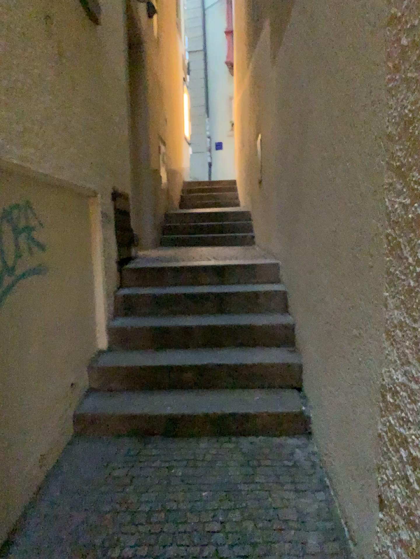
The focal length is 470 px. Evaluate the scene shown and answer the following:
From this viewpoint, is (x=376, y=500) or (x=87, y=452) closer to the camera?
(x=376, y=500)

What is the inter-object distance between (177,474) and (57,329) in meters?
1.00

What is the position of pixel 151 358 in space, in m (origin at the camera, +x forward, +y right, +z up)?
(2.99, -0.37, -0.54)

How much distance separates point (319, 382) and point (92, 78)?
252cm

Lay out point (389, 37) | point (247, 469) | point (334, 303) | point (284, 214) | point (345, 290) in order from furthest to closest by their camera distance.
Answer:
point (284, 214) → point (247, 469) → point (334, 303) → point (345, 290) → point (389, 37)

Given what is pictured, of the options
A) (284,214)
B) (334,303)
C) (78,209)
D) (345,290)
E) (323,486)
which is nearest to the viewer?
(345,290)

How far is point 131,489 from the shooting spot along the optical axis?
6.95 ft

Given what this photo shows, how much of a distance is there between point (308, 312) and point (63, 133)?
65.0 inches

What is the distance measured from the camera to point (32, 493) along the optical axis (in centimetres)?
212

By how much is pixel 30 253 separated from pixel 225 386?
1403 mm

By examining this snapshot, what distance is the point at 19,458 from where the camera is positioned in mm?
2043

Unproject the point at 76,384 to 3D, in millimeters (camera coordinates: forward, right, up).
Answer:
(2887, -819, -687)

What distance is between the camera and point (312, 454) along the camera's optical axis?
2.32 meters

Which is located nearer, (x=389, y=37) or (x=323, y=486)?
(x=389, y=37)

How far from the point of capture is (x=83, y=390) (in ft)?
9.59

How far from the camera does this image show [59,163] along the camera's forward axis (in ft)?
8.20

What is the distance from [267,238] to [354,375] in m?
3.27

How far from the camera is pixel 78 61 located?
2.90m

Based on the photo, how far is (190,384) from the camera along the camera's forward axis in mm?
2912

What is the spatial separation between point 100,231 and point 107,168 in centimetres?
59

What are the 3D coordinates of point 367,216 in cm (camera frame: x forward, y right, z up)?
(149, 51, 18)

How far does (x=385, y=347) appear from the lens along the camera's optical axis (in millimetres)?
1374
